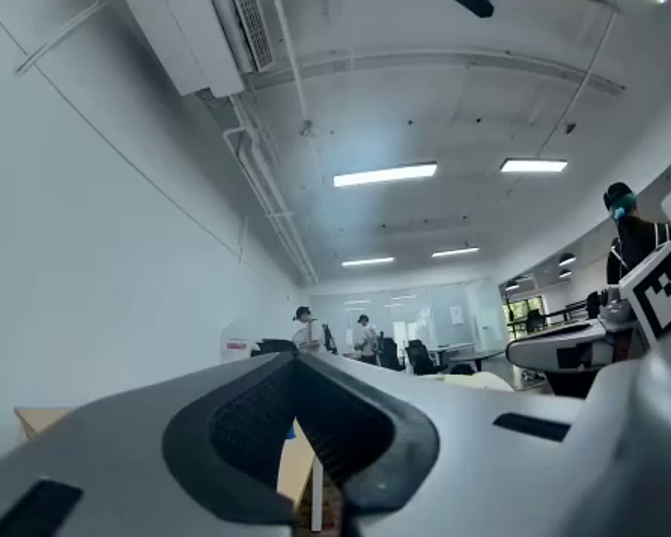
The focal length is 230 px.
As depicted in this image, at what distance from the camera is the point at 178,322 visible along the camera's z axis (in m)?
1.45

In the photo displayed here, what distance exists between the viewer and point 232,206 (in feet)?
8.22

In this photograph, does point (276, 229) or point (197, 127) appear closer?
point (197, 127)

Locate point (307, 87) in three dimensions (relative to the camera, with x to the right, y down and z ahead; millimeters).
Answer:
(-247, -1991, 2034)

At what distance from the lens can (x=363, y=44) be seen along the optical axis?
1444mm

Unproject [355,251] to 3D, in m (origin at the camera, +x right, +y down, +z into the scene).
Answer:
(0.531, -0.425, 5.919)

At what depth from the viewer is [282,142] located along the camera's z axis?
2.77 metres

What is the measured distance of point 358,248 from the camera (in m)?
5.93

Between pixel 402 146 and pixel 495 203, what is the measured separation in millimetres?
3420

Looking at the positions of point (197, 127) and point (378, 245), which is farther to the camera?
point (378, 245)

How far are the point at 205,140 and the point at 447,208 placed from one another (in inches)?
198.20

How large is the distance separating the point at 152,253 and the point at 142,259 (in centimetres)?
10.5

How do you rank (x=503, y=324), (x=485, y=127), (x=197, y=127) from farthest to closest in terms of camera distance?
(x=503, y=324), (x=485, y=127), (x=197, y=127)

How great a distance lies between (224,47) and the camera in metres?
0.96

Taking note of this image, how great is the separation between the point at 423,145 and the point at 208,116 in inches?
119.25

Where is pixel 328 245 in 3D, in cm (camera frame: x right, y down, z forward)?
(-17.3, -59.2, 595.7)

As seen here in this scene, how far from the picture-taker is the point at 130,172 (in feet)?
3.23

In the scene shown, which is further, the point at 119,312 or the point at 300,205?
the point at 300,205

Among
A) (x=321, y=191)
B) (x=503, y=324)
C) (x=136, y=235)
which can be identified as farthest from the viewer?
(x=503, y=324)

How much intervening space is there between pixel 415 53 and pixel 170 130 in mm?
2338

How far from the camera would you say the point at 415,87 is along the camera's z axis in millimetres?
2165

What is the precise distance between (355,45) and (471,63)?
1.27 m

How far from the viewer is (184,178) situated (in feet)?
5.13
